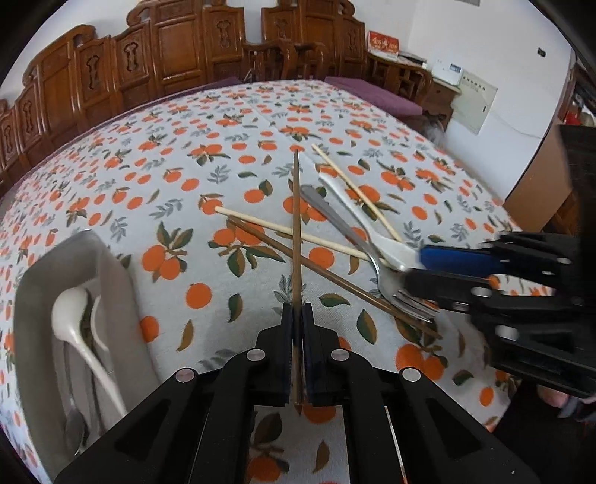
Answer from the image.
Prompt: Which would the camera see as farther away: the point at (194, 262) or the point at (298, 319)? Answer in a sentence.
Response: Checking the point at (194, 262) against the point at (298, 319), the farther from the camera turns out to be the point at (194, 262).

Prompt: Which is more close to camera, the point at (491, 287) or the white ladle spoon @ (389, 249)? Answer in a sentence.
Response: Measured from the camera, the closer of the point at (491, 287) and the white ladle spoon @ (389, 249) is the point at (491, 287).

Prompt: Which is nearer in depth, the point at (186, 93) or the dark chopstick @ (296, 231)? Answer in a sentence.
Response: Between the point at (186, 93) and the dark chopstick @ (296, 231), the one more in the foreground is the dark chopstick @ (296, 231).

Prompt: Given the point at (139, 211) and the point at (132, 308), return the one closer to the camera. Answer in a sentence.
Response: Weighing the point at (139, 211) against the point at (132, 308) for camera distance, the nearer is the point at (132, 308).

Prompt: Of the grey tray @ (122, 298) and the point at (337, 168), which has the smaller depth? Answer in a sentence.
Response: From the camera's viewpoint, the closer of the grey tray @ (122, 298) and the point at (337, 168) is the grey tray @ (122, 298).

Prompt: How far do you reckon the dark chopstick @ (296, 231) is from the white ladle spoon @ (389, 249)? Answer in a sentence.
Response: In the real scene, the dark chopstick @ (296, 231) and the white ladle spoon @ (389, 249) are separated by 8.4cm, point to point.

